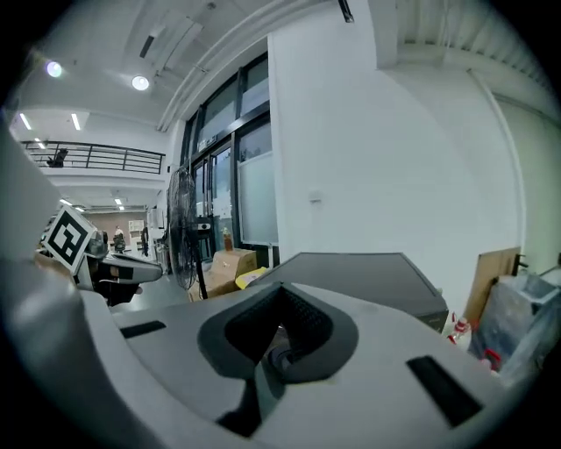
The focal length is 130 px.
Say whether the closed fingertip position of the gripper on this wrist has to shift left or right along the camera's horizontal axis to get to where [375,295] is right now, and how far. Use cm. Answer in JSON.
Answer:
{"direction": "right", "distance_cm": 23.7}

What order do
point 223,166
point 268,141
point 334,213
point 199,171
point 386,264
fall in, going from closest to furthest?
point 386,264 → point 334,213 → point 268,141 → point 223,166 → point 199,171

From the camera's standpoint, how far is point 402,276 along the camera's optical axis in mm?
319

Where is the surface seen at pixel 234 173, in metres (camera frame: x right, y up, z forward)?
(-0.784, 0.725, 1.939)

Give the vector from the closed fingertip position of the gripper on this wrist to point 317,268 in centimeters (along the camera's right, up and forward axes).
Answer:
(14.9, -15.8, 42.7)

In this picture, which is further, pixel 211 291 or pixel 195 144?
pixel 195 144

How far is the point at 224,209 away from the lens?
7.094 feet

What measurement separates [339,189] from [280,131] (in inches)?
32.87

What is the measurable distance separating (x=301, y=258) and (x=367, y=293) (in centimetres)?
45.1

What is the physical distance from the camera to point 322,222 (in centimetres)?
101.9

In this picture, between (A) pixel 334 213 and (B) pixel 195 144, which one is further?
(B) pixel 195 144

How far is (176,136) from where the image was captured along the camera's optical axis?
10.009 ft

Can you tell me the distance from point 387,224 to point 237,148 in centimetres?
222.8

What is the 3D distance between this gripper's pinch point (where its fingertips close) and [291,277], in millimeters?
389

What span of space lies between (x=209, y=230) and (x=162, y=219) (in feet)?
14.095

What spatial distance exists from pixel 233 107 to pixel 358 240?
10.223 feet

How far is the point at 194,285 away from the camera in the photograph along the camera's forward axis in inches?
42.63

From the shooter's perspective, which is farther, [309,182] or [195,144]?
[195,144]

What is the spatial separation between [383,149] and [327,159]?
428 mm

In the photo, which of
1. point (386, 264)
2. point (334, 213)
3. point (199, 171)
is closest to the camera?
point (386, 264)

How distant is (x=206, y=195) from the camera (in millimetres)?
2401

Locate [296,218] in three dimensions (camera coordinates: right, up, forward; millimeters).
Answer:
(106, 5, 1131)

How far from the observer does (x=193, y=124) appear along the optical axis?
3197 mm

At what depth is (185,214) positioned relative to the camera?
0.739 meters

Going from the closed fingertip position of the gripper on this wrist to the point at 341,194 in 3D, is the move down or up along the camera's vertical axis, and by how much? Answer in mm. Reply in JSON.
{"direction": "up", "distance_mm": 240}

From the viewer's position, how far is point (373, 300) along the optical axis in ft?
0.825

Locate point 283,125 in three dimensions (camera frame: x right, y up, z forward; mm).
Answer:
(-9, 928, 1152)
